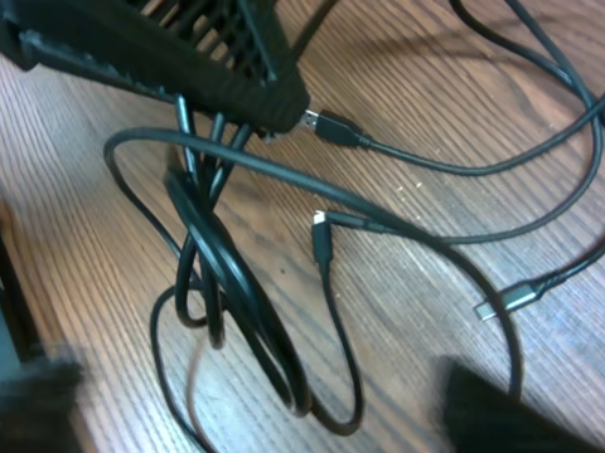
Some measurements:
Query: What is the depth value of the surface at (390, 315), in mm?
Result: 236 mm.
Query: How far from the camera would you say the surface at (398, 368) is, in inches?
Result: 9.0 in.
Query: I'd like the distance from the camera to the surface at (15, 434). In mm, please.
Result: 66 mm.
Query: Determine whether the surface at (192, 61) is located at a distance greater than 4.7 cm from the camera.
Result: Yes.
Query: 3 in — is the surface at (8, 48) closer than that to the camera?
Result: No.
